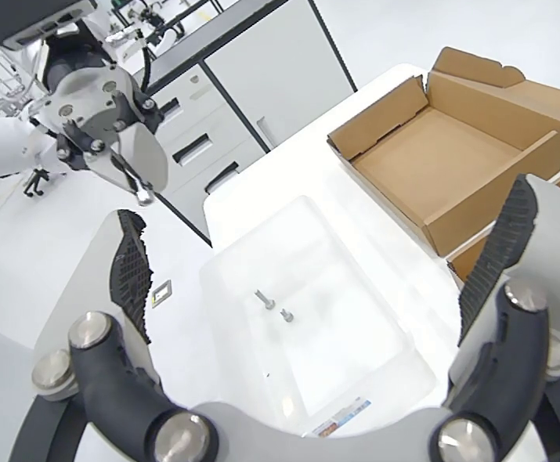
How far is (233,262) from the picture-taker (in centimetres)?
72.1

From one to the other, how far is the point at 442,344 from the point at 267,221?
40.9 cm

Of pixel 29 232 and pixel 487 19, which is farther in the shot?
pixel 29 232

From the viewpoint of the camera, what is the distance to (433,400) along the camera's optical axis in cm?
38.8

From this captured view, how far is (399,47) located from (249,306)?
7.803 ft

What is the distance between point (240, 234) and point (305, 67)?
647 mm

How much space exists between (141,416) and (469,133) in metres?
0.645

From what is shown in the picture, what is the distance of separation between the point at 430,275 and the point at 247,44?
88.0 cm

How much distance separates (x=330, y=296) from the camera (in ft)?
1.788

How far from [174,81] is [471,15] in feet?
7.014

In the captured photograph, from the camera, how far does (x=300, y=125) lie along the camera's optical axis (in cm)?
125.2

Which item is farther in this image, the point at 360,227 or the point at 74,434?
the point at 360,227

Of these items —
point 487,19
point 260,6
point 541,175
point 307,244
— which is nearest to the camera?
point 541,175

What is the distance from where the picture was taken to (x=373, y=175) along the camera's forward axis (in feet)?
2.121

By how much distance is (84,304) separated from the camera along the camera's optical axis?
0.092 metres

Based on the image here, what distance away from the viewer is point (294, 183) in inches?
30.25

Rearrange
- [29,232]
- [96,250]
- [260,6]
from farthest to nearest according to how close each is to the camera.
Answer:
[29,232] > [260,6] > [96,250]

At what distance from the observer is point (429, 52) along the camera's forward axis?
7.003ft

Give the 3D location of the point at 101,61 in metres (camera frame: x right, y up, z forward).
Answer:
(-0.161, 0.151, 0.335)

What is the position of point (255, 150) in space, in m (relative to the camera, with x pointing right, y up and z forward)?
(-0.098, 0.276, 1.280)

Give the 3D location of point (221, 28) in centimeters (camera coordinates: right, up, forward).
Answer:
(-18.6, 59.3, 106.4)

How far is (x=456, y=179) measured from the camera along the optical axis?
54.1 centimetres
